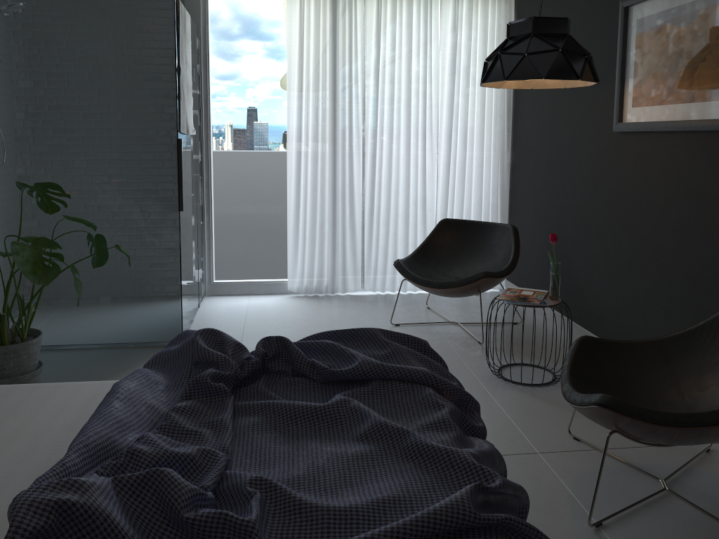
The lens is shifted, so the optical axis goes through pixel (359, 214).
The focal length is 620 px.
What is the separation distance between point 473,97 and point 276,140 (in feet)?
5.35

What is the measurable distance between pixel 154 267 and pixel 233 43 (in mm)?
2011

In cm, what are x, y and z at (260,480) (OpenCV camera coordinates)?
(-21, 58, 134)

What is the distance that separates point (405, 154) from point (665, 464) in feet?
10.1

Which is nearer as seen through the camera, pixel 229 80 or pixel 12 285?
pixel 12 285

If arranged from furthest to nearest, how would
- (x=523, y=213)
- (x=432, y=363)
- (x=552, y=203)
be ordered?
(x=523, y=213)
(x=552, y=203)
(x=432, y=363)

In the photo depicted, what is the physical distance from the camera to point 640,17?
3291 millimetres

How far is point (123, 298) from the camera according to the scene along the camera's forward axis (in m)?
3.77

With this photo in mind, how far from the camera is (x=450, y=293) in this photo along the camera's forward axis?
398 cm

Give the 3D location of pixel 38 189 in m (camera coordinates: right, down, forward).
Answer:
(-1.66, -0.13, 3.20)

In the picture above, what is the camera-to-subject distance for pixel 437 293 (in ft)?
13.3

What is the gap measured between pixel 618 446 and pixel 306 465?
5.73 ft

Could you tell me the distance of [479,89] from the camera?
505 centimetres

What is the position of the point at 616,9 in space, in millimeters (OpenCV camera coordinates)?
(1466, -1170, 3542)

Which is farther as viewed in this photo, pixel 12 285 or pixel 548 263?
pixel 548 263

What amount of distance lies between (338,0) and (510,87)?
1.96 metres

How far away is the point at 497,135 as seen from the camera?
16.7 feet

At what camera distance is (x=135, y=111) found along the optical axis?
3641mm

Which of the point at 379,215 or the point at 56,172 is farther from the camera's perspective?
the point at 379,215

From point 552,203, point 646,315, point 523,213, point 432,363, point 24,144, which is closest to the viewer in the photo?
point 432,363

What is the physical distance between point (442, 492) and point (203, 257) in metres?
3.90

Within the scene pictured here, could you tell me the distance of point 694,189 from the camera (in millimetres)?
2888

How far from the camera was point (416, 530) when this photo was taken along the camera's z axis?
113 cm
